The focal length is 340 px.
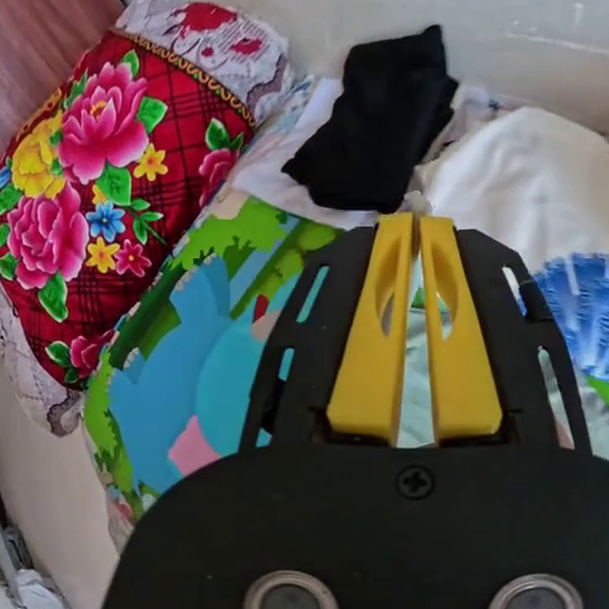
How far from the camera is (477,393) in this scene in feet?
0.21

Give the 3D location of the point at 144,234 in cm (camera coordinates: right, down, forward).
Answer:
(-39.3, -14.6, 80.3)

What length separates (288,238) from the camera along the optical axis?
2.290ft

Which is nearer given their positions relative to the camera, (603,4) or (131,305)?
(603,4)

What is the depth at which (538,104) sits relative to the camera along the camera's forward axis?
47.4 cm

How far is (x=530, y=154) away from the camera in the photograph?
1.265 feet

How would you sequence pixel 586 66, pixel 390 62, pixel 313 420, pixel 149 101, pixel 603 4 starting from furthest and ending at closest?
pixel 149 101 → pixel 390 62 → pixel 586 66 → pixel 603 4 → pixel 313 420

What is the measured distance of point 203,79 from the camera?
0.74m

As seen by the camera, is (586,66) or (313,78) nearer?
(586,66)

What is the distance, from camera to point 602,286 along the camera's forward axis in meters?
0.28

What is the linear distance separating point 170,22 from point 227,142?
1.422 ft

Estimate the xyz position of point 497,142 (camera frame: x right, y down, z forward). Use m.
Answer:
(0.285, -0.240, 0.414)

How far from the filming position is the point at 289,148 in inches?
30.94

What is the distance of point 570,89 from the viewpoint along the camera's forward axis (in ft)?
1.30

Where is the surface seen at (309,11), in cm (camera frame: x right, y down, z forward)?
(-3.9, -68.9, 63.7)

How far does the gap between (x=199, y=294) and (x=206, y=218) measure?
20.6cm

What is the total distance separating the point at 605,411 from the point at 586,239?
22.9cm

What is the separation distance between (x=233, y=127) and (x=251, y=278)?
15.77 inches

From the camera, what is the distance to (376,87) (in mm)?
600

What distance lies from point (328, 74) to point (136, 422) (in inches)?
38.50

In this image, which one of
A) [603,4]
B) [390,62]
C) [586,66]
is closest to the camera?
[603,4]

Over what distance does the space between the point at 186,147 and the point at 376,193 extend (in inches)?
20.09

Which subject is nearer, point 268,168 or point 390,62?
point 390,62
